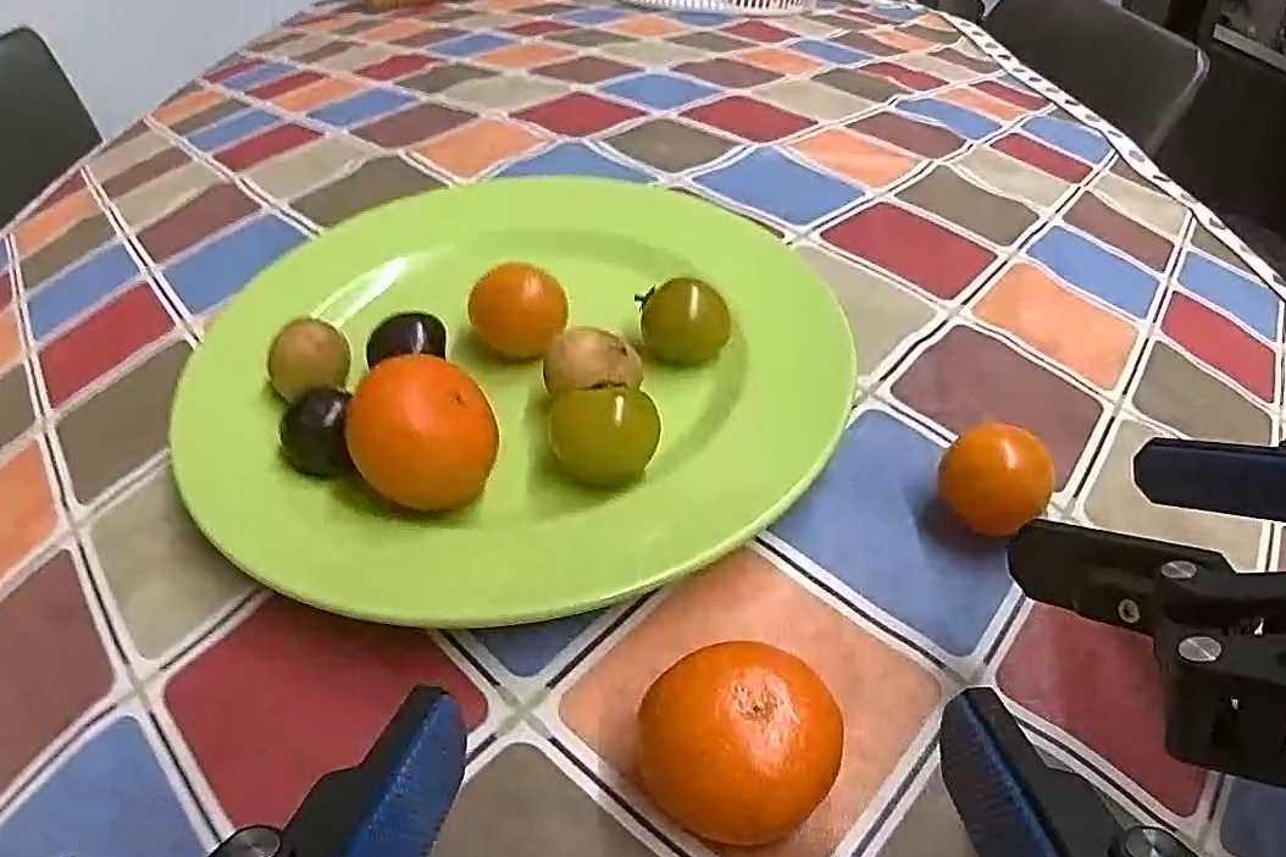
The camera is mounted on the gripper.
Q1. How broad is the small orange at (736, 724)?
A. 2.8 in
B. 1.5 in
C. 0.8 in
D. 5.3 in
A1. B.

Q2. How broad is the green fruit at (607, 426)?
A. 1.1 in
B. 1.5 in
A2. A.

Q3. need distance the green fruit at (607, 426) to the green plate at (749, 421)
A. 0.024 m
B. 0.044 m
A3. B.

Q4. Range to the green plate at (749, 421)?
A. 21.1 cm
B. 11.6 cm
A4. A.

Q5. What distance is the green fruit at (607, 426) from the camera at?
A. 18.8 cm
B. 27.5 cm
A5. A.

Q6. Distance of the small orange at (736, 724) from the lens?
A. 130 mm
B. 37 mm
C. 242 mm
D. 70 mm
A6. A.

